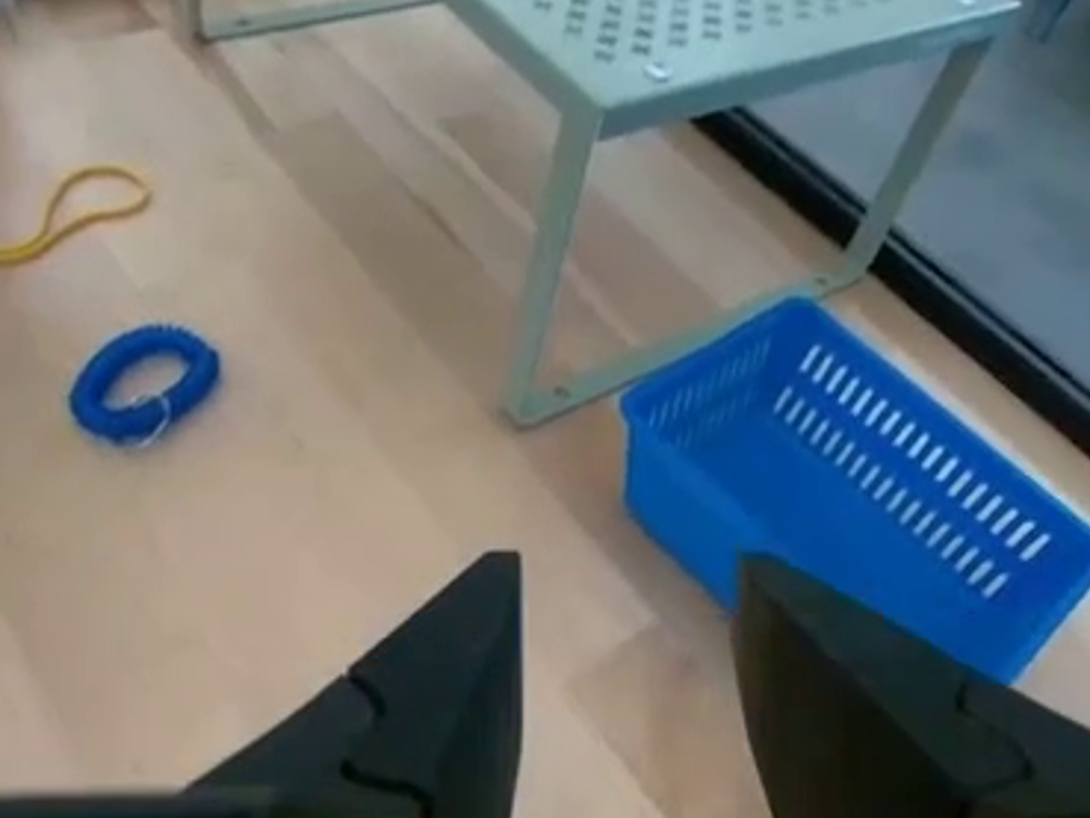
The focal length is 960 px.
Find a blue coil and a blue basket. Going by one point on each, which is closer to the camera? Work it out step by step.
Blue coil: at (128, 423), depth ≈ 35.4 cm
Blue basket: at (799, 462), depth ≈ 41.1 cm
Depths: 35.4 < 41.1
Answer: blue coil
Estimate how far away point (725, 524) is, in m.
0.324
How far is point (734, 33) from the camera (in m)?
0.327
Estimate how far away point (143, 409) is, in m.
0.359
